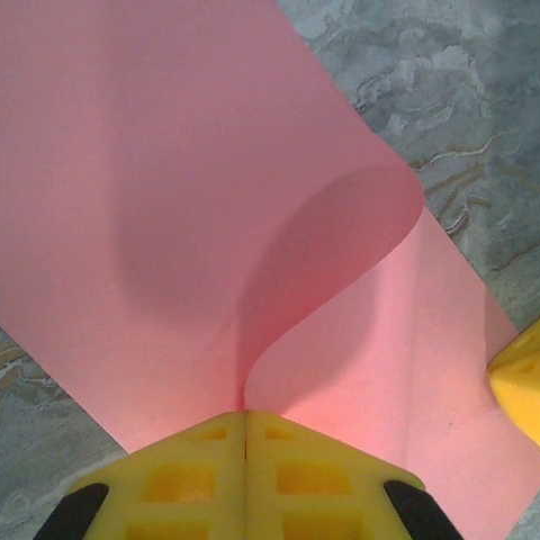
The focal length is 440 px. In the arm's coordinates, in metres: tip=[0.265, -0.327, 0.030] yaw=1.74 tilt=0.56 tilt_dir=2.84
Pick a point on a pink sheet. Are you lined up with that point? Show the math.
Pink sheet: at (146, 180)
Spot straight below the gripper: (227, 419)
Error right in the picture ≈ -0.019 m
Error up in the picture ≈ 0.055 m
Picture right, in the arm's axes = (cos(yaw), sin(yaw)) = (cos(1.74), sin(1.74)) = (-0.168, 0.986)
Picture up, in the arm's axes = (-sin(yaw), cos(yaw)) = (-0.986, -0.168)
Move = error right × picture right + error up × picture up = -0.019 × (-0.168, 0.986) + 0.055 × (-0.986, -0.168) = (-0.051, -0.028) m
Target = tip + move = (0.265, -0.327) + (-0.051, -0.028) = (0.214, -0.355) m
Length of the move = √((-0.051)² + (-0.028)²) = 0.058 m
Lined up (within 0.02 m)? 0.058 ≥ 0.02, so no
